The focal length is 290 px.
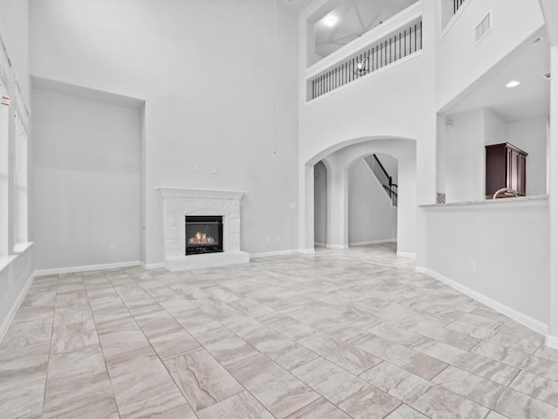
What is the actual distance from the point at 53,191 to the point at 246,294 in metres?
3.96

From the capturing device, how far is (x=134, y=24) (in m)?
5.47

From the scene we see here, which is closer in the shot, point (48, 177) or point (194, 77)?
point (48, 177)

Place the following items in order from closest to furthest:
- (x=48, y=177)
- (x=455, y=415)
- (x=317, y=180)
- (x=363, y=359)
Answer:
(x=455, y=415), (x=363, y=359), (x=48, y=177), (x=317, y=180)

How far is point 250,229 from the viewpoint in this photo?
6.95m

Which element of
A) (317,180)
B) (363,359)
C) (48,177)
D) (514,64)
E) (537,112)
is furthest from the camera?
(317,180)

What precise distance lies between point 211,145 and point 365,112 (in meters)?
3.36

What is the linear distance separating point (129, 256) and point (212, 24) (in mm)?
5173

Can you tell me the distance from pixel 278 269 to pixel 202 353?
335cm

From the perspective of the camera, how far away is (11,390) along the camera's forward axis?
5.70ft

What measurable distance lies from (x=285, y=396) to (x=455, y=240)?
3.44m

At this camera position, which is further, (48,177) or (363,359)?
(48,177)

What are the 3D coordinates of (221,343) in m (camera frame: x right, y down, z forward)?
(-0.46, 1.06, 2.33)

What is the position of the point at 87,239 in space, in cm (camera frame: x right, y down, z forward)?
(-347, 55, 534)

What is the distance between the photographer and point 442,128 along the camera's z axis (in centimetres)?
507

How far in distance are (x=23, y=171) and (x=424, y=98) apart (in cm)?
642

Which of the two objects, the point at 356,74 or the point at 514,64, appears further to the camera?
the point at 356,74

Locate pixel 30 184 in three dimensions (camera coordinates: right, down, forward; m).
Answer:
(-3.87, -0.38, 4.60)

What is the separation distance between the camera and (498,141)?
6.23 metres

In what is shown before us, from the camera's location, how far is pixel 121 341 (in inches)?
93.9

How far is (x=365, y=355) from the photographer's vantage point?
6.94 feet

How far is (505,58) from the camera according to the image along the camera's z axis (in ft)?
11.2

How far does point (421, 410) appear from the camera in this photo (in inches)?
59.8
